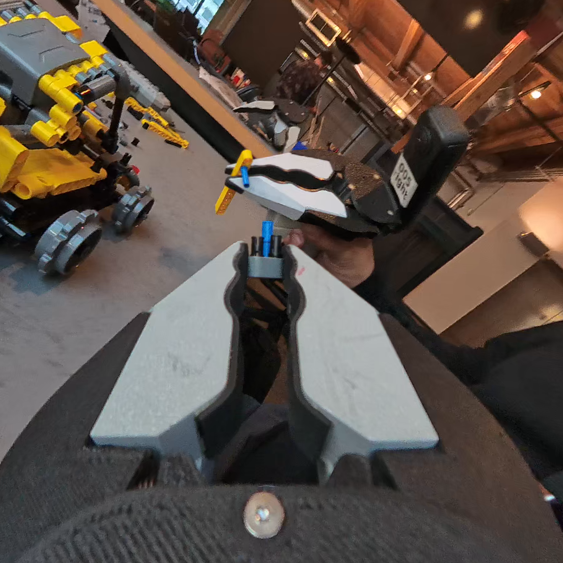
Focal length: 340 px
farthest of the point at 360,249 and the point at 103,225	point at 360,249
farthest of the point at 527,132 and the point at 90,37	point at 527,132
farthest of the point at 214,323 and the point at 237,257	point at 237,257
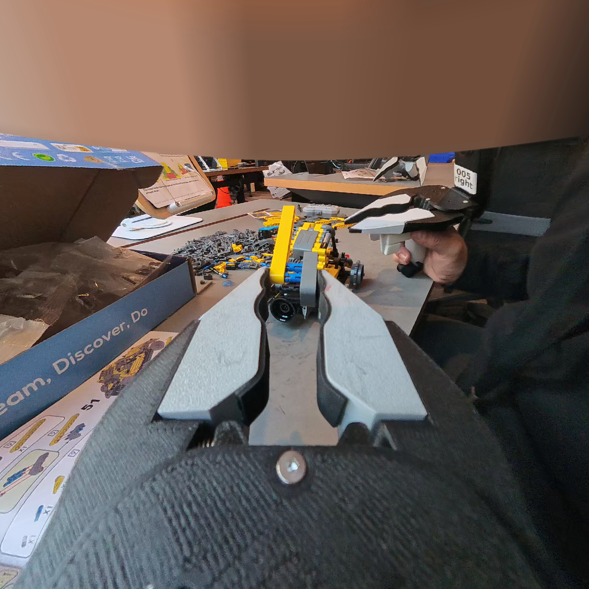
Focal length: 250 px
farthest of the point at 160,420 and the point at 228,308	point at 228,308
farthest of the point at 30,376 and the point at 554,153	point at 554,153
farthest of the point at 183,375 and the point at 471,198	point at 471,198
